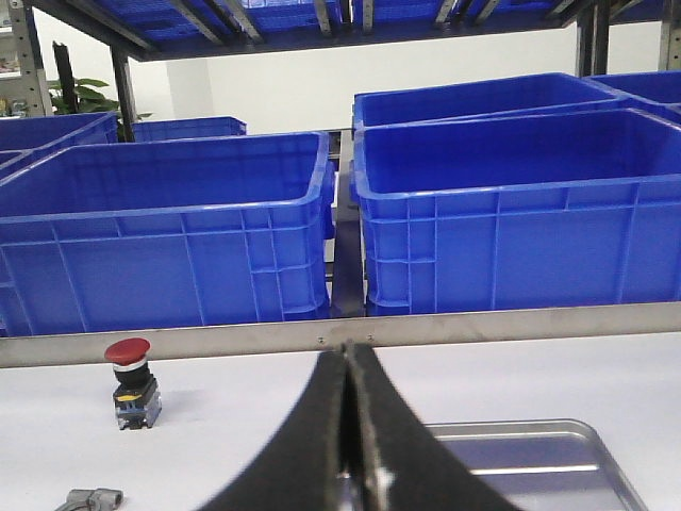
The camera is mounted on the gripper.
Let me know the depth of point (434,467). 0.070 metres
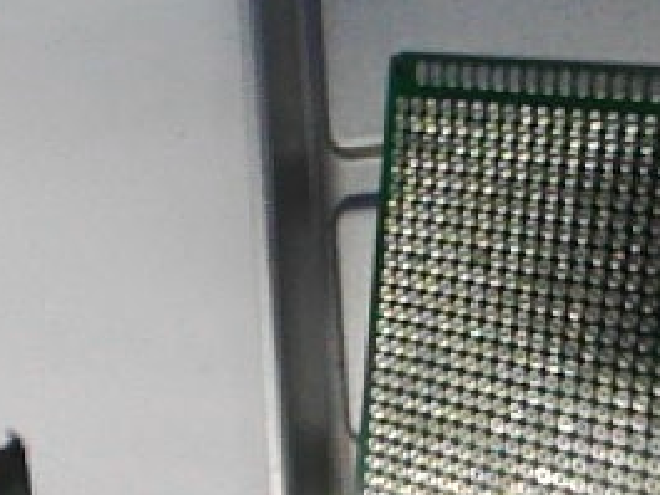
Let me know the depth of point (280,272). 0.188 metres
